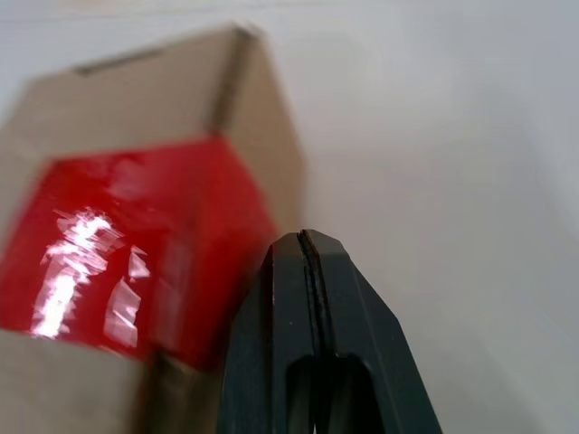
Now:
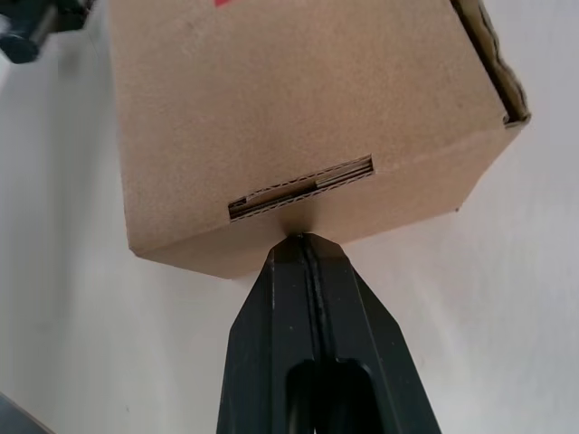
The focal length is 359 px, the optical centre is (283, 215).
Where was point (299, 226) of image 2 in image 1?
moved
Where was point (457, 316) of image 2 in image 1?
out of view
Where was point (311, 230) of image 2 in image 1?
moved
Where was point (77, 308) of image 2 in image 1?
out of view
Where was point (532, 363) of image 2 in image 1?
out of view
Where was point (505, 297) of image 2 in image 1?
out of view
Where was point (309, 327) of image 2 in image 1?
on the gripper
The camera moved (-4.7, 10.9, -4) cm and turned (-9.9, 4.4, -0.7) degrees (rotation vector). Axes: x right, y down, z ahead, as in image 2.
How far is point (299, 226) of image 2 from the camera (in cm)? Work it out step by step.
Same point in image 1: it moved, so can't triangulate
Depth by eye ≈ 9.0 cm
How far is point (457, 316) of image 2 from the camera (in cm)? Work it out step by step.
Same point in image 1: out of view, so can't triangulate
Depth by eye ≈ 11.9 cm
